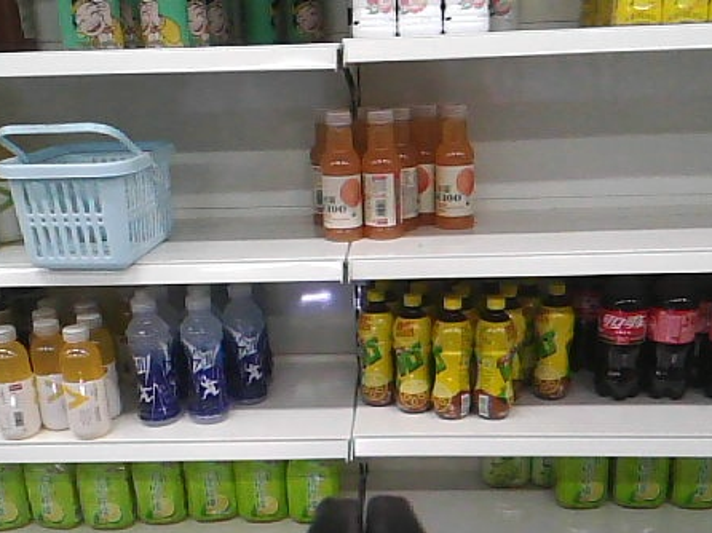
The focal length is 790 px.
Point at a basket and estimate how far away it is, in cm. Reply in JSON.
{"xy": [82, 197], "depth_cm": 110.3}
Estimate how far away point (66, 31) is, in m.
1.142
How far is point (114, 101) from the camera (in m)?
1.441
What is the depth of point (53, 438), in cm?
131.8
